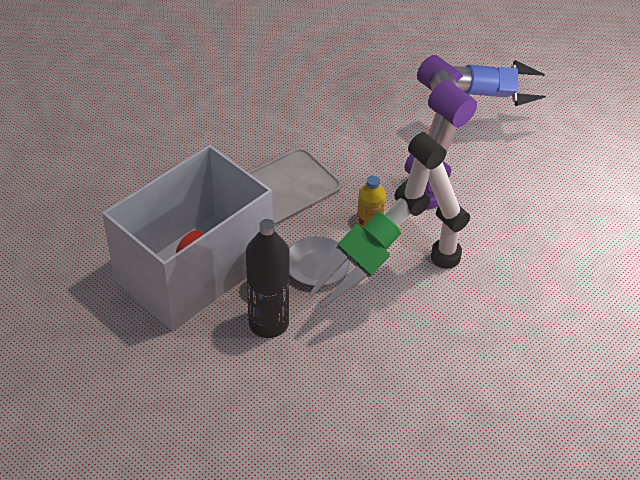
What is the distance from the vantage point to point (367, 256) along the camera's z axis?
7.229 ft

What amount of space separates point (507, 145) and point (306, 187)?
1.764 ft

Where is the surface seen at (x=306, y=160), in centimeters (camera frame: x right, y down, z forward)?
(-3.4, -19.8, 264.8)

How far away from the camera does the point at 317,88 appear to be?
2840mm

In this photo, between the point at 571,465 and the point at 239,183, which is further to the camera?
the point at 239,183

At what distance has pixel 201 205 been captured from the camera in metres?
2.46

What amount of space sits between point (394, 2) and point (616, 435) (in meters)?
1.51

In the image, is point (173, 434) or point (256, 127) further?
point (256, 127)

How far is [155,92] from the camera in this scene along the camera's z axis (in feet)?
9.23

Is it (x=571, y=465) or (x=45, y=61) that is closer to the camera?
(x=571, y=465)

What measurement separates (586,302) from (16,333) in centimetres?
124.8

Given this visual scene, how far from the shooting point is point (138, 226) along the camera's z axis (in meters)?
2.32

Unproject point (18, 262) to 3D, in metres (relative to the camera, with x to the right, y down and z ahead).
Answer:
(-0.683, 0.051, 2.404)

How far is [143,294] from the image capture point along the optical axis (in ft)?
7.52

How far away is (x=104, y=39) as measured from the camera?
295.9cm

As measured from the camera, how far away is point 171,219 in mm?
2398

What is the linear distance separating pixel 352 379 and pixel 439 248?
0.39 m
